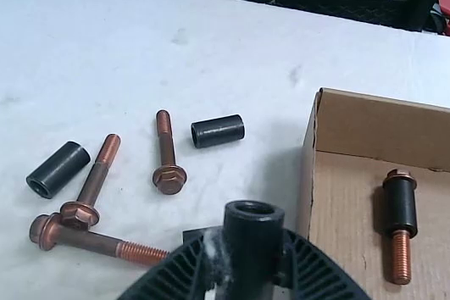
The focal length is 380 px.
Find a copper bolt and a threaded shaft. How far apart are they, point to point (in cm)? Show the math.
Copper bolt: at (169, 176), depth ≈ 23.1 cm
Threaded shaft: at (402, 274), depth ≈ 21.3 cm
Gap in the image plane ≈ 14.4 cm
Depth gap = 23.1 − 21.3 = 1.8 cm
Distance = √(gap in the image plane² + depth gap²) = √(14.4² + 1.8²) = 14.5 cm
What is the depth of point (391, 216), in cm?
23.5
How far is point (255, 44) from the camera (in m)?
0.379
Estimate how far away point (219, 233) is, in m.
0.125
